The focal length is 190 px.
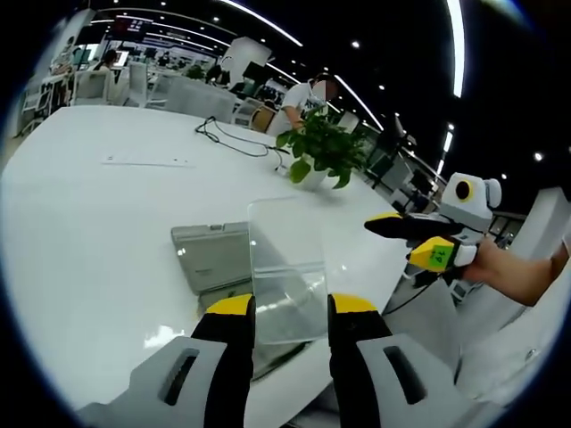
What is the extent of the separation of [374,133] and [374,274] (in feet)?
17.915

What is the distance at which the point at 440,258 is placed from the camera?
105mm

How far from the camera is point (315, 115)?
65.2 centimetres

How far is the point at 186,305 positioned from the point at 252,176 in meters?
0.461

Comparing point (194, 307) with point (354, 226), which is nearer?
point (194, 307)

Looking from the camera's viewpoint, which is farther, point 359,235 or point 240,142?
point 240,142

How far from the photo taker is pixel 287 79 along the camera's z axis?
4.535 metres

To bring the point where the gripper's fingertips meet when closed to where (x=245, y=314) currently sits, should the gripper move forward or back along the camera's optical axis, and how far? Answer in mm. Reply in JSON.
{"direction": "back", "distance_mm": 34}

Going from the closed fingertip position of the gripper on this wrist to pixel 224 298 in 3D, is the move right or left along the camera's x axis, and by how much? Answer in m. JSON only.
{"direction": "left", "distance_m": 0.088}

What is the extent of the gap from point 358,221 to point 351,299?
720 mm

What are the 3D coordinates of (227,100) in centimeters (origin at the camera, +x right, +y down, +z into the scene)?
(-38.9, -70.6, 98.0)

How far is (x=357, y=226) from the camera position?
0.709 metres

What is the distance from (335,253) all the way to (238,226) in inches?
10.66

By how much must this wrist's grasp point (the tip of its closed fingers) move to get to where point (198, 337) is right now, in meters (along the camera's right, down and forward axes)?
(-0.041, -0.008, -0.058)

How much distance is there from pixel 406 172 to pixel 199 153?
19.051ft

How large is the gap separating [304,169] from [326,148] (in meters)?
0.108

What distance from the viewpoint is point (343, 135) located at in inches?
24.27

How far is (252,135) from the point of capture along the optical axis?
1.040m

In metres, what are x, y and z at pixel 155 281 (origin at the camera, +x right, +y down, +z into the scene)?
(-0.181, 0.093, 0.195)

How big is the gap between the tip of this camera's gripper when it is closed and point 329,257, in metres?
0.353

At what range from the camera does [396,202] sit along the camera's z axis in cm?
487.8

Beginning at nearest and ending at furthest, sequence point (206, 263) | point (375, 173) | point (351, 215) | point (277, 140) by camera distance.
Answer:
1. point (206, 263)
2. point (277, 140)
3. point (351, 215)
4. point (375, 173)

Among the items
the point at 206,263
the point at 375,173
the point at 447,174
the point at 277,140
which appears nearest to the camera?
the point at 206,263

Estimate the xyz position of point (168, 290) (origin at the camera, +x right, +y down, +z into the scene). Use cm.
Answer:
(-16.1, 10.3, 19.7)

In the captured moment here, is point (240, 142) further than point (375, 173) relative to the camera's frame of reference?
No

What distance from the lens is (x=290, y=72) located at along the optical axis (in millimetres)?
4422

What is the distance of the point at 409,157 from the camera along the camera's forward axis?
4680 mm
